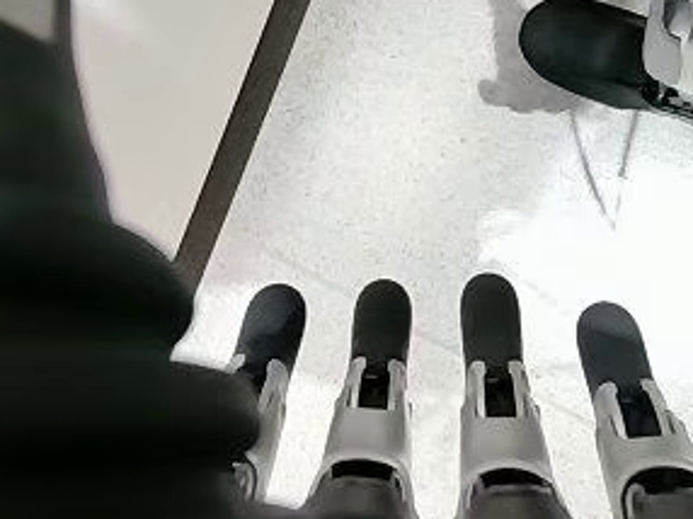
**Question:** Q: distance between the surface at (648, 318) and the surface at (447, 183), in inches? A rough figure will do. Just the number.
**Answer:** 7

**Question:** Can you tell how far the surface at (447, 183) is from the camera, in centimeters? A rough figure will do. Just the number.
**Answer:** 59

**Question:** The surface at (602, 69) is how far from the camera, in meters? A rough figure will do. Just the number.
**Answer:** 0.51

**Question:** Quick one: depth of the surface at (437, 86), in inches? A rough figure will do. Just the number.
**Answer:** 23

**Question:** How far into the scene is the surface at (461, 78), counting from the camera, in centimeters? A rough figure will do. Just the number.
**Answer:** 58

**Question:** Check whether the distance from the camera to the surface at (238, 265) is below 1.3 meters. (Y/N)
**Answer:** Y

